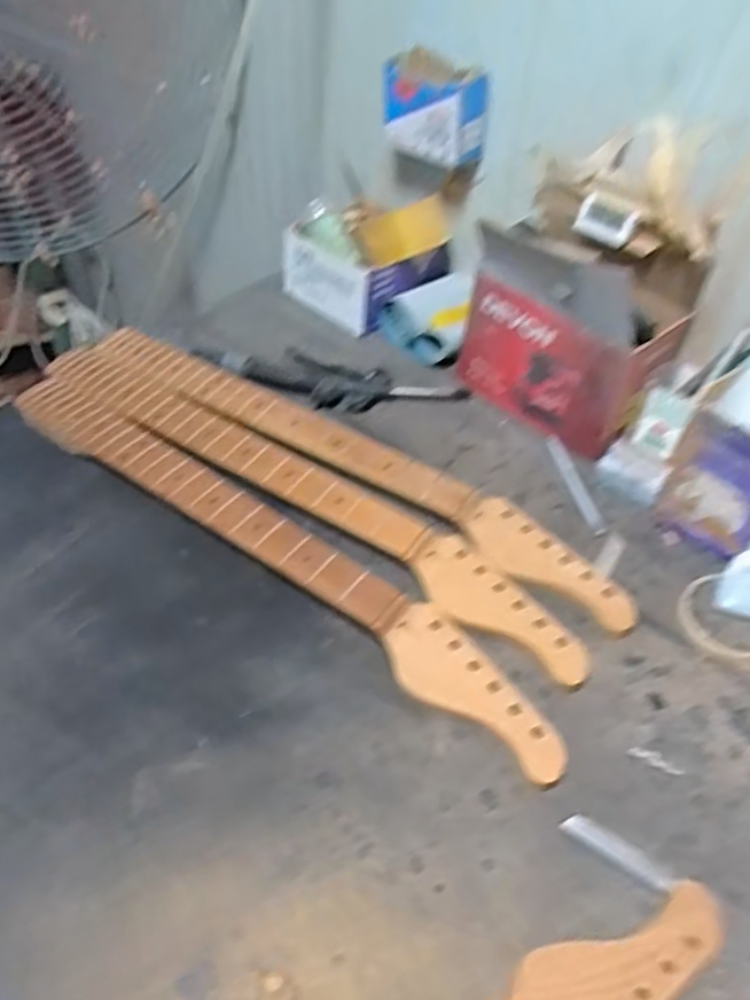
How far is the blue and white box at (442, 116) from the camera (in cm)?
83.8
